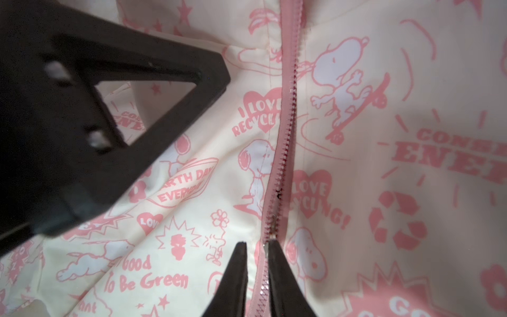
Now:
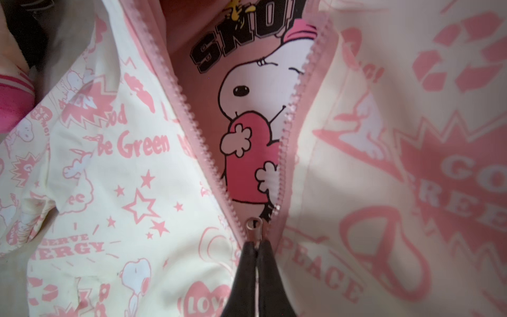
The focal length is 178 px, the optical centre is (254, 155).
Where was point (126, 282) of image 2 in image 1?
out of view
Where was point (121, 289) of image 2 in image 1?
out of view
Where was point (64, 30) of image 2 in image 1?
hidden
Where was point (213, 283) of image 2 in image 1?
out of view
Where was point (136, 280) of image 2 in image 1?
out of view
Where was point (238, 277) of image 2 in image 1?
on the gripper
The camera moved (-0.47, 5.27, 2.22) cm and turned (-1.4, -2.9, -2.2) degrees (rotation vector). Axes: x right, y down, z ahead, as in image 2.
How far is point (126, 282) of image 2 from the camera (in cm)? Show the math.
Match in image 1: out of view, so can't triangulate
Estimated depth ≈ 15.1 cm
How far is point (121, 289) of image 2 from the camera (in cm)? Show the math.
Match in image 1: out of view, so can't triangulate
Estimated depth ≈ 15.3 cm
